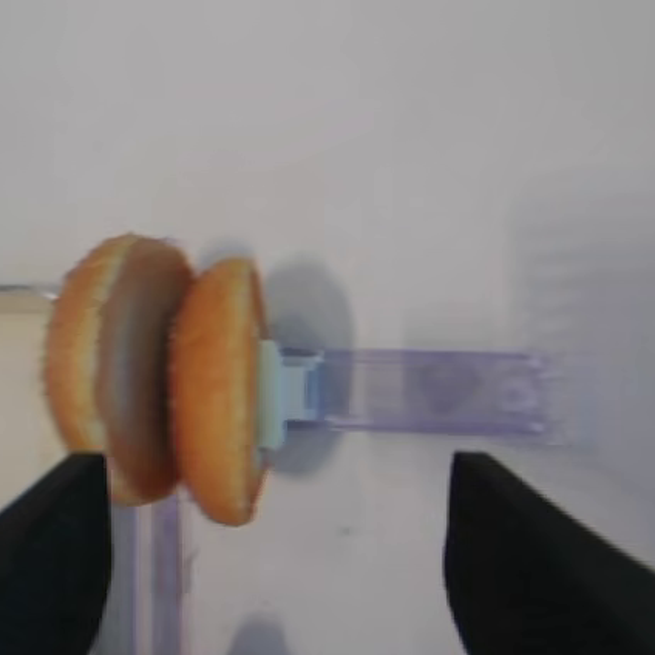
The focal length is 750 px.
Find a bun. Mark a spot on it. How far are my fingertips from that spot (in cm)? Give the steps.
Where the fingertips would meet: pixel (276, 501), depth ~ 12.2 cm
Bun: pixel (218, 331), depth ~ 22.6 cm
Forward = object depth - fingertip depth = 22.6 - 12.2 = 10.4 cm
Right of the fingertips ~ -1.8 cm
Down from the fingertips ~ -3.0 cm
Total distance = sqrt(forward**2 + right**2 + down**2) = sqrt(10.4**2 + (-1.8)**2 + (-3.0)**2) = 11.0 cm
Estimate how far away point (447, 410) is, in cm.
30.4
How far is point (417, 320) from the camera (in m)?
0.307
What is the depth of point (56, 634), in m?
0.097
